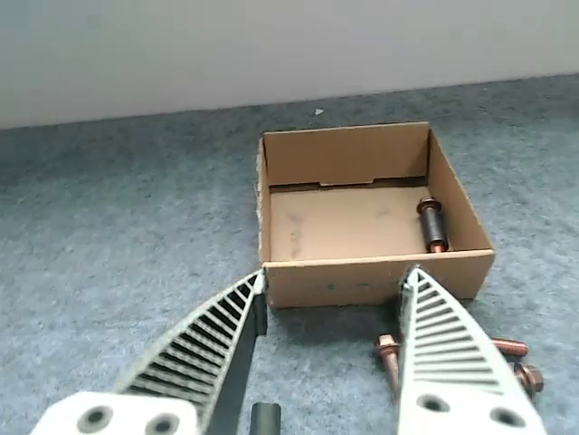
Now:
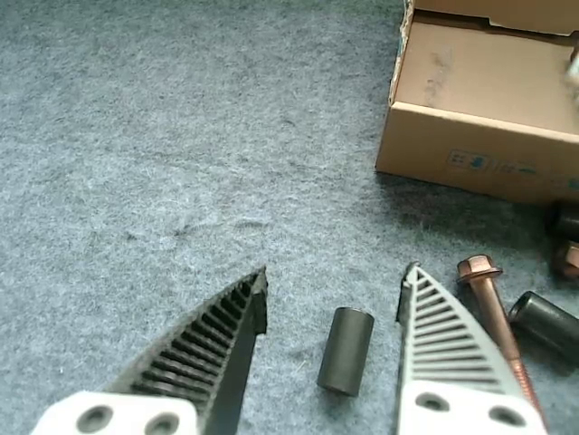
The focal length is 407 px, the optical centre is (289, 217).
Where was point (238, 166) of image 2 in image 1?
[161, 316]
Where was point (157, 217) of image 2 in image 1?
[101, 373]
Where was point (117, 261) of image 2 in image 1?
hidden
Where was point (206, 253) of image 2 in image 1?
hidden
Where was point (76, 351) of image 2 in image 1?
out of view
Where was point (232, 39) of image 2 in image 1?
[142, 221]
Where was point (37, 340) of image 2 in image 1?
out of view
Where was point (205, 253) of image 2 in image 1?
hidden
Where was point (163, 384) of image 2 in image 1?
on the gripper
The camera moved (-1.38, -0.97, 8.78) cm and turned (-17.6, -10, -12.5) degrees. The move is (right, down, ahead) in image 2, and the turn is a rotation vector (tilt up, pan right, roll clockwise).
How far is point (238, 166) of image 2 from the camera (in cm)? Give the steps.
Match in image 1: (161, 316)
Lens distortion: small
Without the rotation = (161, 316) rotated by (17.6, 10, 12.5) degrees = (233, 168)
Shift in x = 233 − 238 = -5 px, too small to triangulate
Estimated depth ≈ 23.5 cm
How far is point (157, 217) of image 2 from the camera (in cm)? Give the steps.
Match in image 1: (101, 373)
Lens distortion: small
Without the rotation = (101, 373) rotated by (17.6, 10, 12.5) degrees = (176, 205)
Shift in x = 176 − 157 = 19 px
Pixels from centre = 176 − 289 = -113 px
Depth = (focal length × move right − pixels from centre × move ahead) ÷ shift = (407 × (-1.38) − (-113) × 8.78) ÷ 19 = (-561.66 − (-992.14)) ÷ 19 = 430.48 ÷ 19 = 22.7 cm
